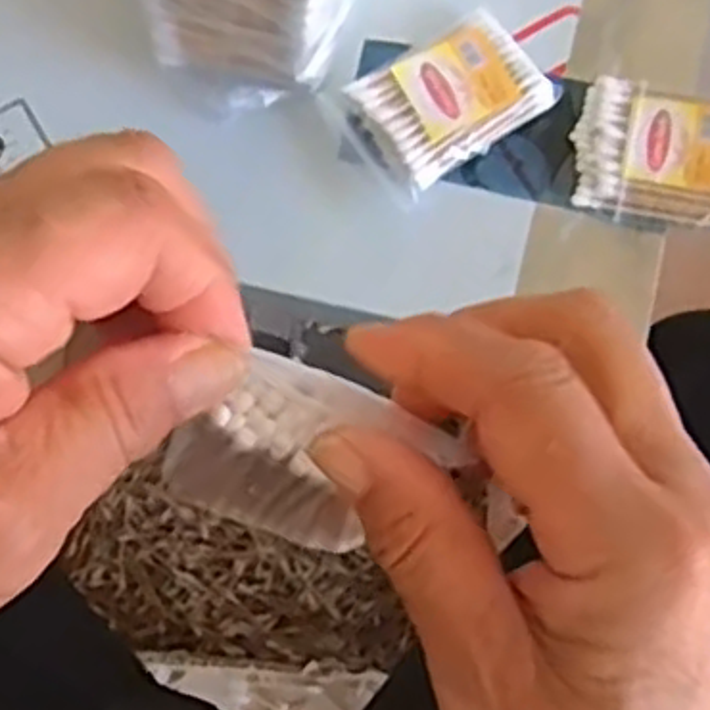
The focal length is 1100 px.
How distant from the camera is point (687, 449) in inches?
8.32

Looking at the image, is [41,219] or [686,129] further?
[686,129]

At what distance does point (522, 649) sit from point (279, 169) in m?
0.33

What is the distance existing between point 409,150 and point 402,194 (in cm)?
1.9

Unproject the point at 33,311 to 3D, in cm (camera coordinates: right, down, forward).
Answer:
(-5.4, -0.7, 19.0)

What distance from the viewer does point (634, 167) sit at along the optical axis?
0.46 m

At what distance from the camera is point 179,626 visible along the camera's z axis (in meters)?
0.83

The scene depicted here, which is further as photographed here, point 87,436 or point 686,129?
point 686,129

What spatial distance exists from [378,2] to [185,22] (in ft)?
0.30

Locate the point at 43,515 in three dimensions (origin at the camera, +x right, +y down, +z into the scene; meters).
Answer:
(-0.055, 0.028, 0.197)

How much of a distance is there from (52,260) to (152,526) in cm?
68.9

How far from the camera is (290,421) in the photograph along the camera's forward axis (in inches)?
9.33

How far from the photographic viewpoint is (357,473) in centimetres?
22.2

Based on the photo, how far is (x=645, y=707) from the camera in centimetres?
19.5

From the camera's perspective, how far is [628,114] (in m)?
0.47

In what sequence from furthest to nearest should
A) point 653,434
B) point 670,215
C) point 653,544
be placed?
point 670,215
point 653,434
point 653,544

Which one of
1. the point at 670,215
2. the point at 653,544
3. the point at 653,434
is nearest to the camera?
the point at 653,544

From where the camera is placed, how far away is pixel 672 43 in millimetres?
487

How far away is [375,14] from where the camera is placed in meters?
0.49

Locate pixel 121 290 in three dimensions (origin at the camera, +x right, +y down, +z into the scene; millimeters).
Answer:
(-42, -12, 203)

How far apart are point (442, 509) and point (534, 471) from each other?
25 mm

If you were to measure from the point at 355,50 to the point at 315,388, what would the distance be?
0.940ft
